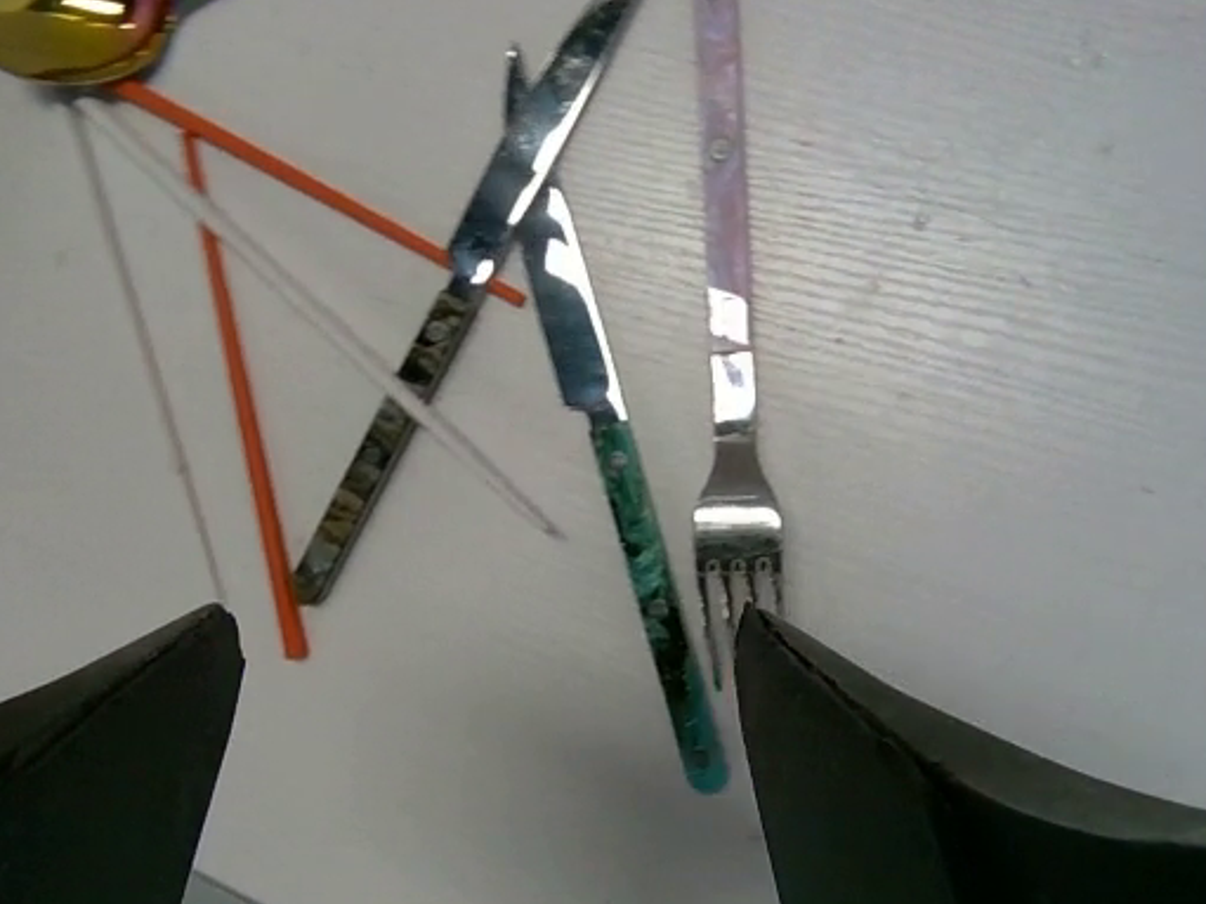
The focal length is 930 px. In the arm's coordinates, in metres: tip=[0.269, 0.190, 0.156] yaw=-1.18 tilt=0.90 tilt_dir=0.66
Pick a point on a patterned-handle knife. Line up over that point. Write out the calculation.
Patterned-handle knife: pixel (553, 107)
Going straight down, the gripper lands at: (647, 572)
Offset right in the image ≈ -0.030 m
Offset up in the image ≈ 0.142 m
Image right, in the arm's axes = (cos(yaw), sin(yaw)) = (cos(-1.18), sin(-1.18)) = (0.381, -0.925)
Image up, in the arm's axes = (-sin(yaw), cos(yaw)) = (0.925, 0.381)
Move = offset right × image right + offset up × image up = -0.030 × (0.381, -0.925) + 0.142 × (0.925, 0.381) = (0.120, 0.082) m
New position = tip + move = (0.269, 0.190) + (0.120, 0.082) = (0.389, 0.272) m
Length of the move = √(0.120² + 0.082²) = 0.145 m
Lined up to begin with (within 0.02 m)? 0.145 ≥ 0.02, so no
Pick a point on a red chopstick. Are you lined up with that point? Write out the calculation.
Red chopstick: pixel (133, 90)
Going straight down, the gripper lands at: (647, 572)
Offset right in the image ≈ -0.183 m
Offset up in the image ≈ 0.166 m
Image right, in the arm's axes = (cos(yaw), sin(yaw)) = (cos(-1.18), sin(-1.18)) = (0.381, -0.925)
Image up, in the arm's axes = (-sin(yaw), cos(yaw)) = (0.925, 0.381)
Move = offset right × image right + offset up × image up = -0.183 × (0.381, -0.925) + 0.166 × (0.925, 0.381) = (0.084, 0.233) m
New position = tip + move = (0.269, 0.190) + (0.084, 0.233) = (0.353, 0.423) m
Length of the move = √(0.084² + 0.233²) = 0.248 m
Lined up (within 0.02 m)? 0.248 ≥ 0.02, so no
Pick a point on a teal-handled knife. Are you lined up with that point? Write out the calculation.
Teal-handled knife: pixel (567, 312)
Going straight down, the gripper lands at: (647, 572)
Offset right in the image ≈ -0.026 m
Offset up in the image ≈ 0.080 m
Image right, in the arm's axes = (cos(yaw), sin(yaw)) = (cos(-1.18), sin(-1.18)) = (0.381, -0.925)
Image up, in the arm's axes = (-sin(yaw), cos(yaw)) = (0.925, 0.381)
Move = offset right × image right + offset up × image up = -0.026 × (0.381, -0.925) + 0.080 × (0.925, 0.381) = (0.064, 0.055) m
New position = tip + move = (0.269, 0.190) + (0.064, 0.055) = (0.333, 0.245) m
Length of the move = √(0.064² + 0.055²) = 0.084 m
Lined up (within 0.02 m)? 0.084 ≥ 0.02, so no
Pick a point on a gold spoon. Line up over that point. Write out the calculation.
Gold spoon: pixel (81, 24)
Going straight down, the gripper lands at: (647, 572)
Offset right in the image ≈ -0.189 m
Offset up in the image ≈ 0.181 m
Image right, in the arm's axes = (cos(yaw), sin(yaw)) = (cos(-1.18), sin(-1.18)) = (0.381, -0.925)
Image up, in the arm's axes = (-sin(yaw), cos(yaw)) = (0.925, 0.381)
Move = offset right × image right + offset up × image up = -0.189 × (0.381, -0.925) + 0.181 × (0.925, 0.381) = (0.095, 0.244) m
New position = tip + move = (0.269, 0.190) + (0.095, 0.244) = (0.364, 0.434) m
Length of the move = √(0.095² + 0.244²) = 0.262 m
Lined up to begin with (within 0.02 m)? 0.262 ≥ 0.02, so no
